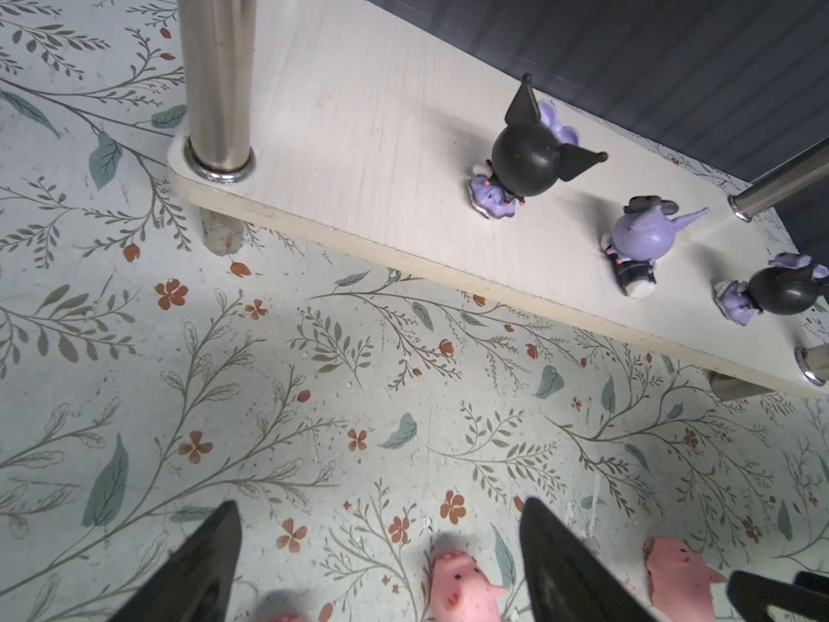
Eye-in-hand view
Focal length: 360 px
1. If the gripper and the lavender-headed figurine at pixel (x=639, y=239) were listed in the camera's left-to-right order, would the lavender-headed figurine come first? Return JSON.
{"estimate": "no"}
2. A person stands in front of the camera, facing it. Which of their hands, right or left, is nearer to the lavender-headed figurine? Return JSON.
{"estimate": "left"}
